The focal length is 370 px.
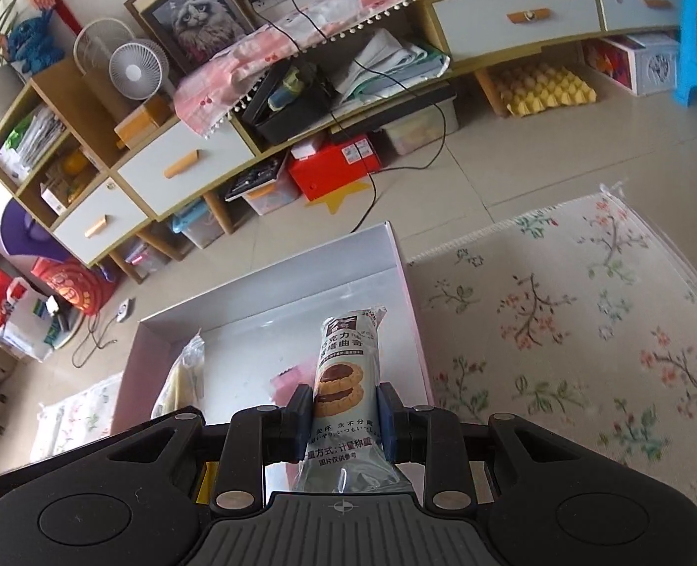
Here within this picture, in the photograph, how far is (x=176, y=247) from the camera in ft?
3.770

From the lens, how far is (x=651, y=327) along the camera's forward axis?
0.539 ft

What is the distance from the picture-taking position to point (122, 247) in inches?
43.60

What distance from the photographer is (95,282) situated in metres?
1.217

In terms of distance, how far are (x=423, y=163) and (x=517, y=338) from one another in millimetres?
780

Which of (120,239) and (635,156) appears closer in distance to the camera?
(635,156)

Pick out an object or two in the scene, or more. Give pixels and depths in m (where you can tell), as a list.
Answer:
- pink packet (290, 382)
- shallow pink box (414, 308): 0.205 m
- floral rug (592, 318): 0.189 m
- grey cookie packet (349, 367): 0.129 m

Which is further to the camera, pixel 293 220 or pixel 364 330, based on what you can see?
pixel 293 220

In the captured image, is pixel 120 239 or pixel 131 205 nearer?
pixel 131 205

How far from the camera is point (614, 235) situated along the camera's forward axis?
21.2cm

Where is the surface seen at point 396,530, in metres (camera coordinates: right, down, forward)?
(0.008, 0.038, 0.048)

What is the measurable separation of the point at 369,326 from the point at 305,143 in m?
0.862

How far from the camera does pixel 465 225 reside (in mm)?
719

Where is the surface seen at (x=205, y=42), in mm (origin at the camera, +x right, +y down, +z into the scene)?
(-408, -704, 848)

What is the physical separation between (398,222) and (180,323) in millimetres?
590

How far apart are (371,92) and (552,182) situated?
0.457 m

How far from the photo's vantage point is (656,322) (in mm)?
164

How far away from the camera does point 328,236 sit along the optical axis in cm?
88.0
